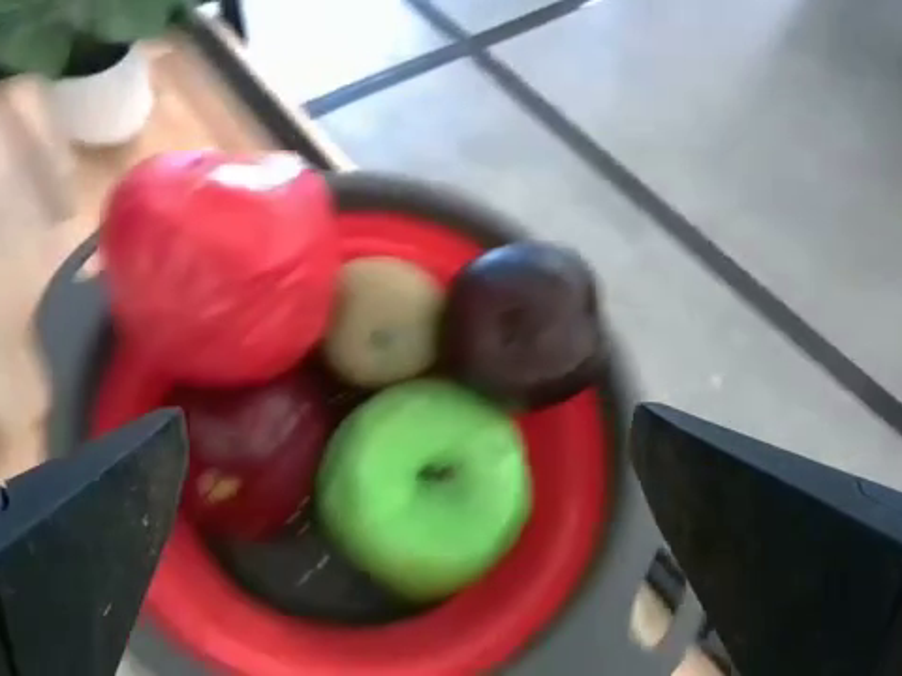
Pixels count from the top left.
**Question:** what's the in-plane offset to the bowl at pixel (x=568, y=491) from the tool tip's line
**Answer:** 6.1cm right / 7.4cm down.

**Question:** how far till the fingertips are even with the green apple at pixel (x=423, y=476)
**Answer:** 8.1cm.

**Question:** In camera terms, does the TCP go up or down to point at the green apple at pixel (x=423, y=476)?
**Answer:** Down.

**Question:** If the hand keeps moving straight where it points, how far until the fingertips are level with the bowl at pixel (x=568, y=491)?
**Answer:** 8.9cm.

